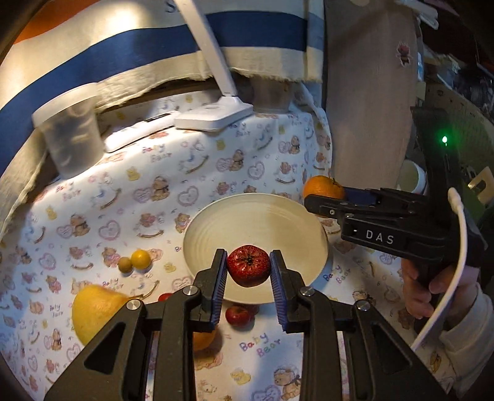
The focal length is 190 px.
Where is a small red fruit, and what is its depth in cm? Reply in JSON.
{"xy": [249, 265], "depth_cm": 10.5}
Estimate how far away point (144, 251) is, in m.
0.231
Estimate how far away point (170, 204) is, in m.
0.265
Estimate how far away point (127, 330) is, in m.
0.047
